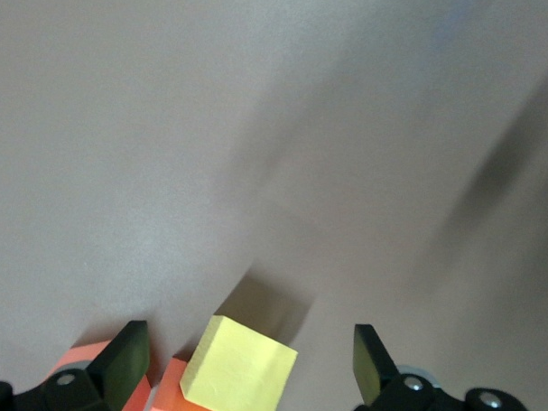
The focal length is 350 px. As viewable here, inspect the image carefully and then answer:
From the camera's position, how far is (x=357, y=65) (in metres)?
0.274

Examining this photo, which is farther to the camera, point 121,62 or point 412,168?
point 412,168

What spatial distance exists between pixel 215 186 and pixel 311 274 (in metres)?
0.113

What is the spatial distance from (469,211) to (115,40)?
12.57 inches

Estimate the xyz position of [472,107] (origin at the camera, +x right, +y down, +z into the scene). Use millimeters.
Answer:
(162, -80, 284)

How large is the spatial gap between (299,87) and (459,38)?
0.131 metres

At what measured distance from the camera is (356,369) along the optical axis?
0.146m

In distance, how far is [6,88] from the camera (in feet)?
0.879

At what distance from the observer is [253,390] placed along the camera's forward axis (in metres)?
0.248

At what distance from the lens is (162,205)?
0.951ft

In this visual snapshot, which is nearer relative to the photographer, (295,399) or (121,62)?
(121,62)

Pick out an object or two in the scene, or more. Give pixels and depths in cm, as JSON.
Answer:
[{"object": "yellow block", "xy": [239, 368], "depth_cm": 25.0}]

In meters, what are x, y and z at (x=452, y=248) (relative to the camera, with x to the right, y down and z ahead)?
(0.158, 0.038, 0.307)

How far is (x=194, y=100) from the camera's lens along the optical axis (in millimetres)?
275

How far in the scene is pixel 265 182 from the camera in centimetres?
28.9

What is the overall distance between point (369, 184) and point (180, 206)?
159 millimetres

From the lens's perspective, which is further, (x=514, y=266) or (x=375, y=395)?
(x=514, y=266)

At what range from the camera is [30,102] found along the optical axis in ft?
0.887
